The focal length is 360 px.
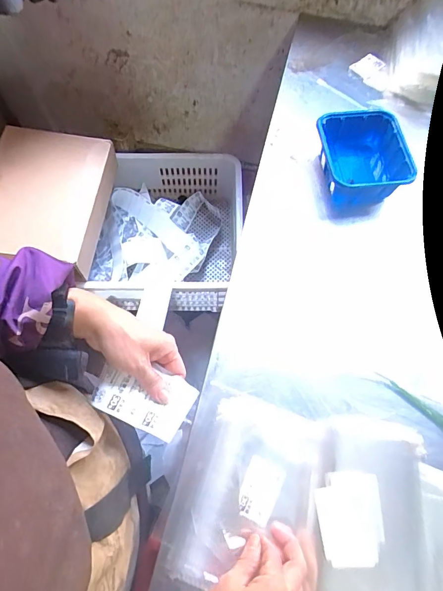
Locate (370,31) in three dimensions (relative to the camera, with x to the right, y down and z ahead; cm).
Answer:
(28.3, -49.9, 68.2)

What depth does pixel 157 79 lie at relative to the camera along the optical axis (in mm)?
974

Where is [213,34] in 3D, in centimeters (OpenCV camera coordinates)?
(-1.9, -59.4, 82.1)

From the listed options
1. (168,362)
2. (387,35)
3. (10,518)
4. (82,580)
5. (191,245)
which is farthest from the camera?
(191,245)

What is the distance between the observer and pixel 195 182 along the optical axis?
3.573 feet

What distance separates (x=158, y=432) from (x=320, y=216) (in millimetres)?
377

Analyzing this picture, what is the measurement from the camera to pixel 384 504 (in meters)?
0.371

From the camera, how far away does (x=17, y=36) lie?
1.026 metres

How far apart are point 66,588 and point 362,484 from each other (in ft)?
0.947

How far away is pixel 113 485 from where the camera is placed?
35.1 cm

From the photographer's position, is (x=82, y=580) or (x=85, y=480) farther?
(x=85, y=480)

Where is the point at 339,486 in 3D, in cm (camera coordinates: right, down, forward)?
(12.2, 19.7, 37.3)

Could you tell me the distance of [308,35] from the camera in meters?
0.690

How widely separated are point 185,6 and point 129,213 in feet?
1.767

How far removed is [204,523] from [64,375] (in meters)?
0.220

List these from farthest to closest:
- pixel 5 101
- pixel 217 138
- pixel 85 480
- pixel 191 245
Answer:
pixel 5 101 → pixel 217 138 → pixel 191 245 → pixel 85 480

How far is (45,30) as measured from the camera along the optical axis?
37.99 inches

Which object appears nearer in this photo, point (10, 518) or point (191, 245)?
point (10, 518)

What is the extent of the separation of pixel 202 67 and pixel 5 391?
2.996ft

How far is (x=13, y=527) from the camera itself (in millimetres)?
184

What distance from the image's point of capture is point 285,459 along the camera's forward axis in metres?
0.411

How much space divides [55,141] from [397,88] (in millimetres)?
763
